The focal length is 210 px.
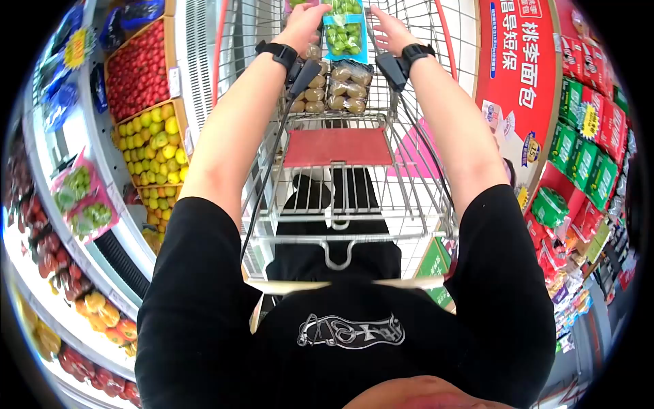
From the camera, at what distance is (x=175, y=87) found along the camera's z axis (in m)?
0.427

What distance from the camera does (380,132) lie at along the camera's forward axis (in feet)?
1.911

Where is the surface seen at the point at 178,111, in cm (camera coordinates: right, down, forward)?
(-44.9, -29.3, 48.2)

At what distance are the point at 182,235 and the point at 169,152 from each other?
600 millimetres

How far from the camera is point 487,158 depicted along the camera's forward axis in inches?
7.01

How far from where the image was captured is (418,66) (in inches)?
9.48

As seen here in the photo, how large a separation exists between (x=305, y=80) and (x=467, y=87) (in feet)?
4.207

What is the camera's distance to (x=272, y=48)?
0.229 metres

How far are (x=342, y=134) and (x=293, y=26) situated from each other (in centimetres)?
36.7

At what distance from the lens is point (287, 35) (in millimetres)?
226

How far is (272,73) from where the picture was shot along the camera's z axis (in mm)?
233

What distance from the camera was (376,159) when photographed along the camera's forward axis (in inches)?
19.07

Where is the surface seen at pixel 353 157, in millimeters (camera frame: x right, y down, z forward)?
(73, -118, 494)

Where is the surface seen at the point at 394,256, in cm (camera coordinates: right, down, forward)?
(19.3, 13.8, 54.0)

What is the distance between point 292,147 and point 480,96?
4.004 feet

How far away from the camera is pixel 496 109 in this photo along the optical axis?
2.540 ft

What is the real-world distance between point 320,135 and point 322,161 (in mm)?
117
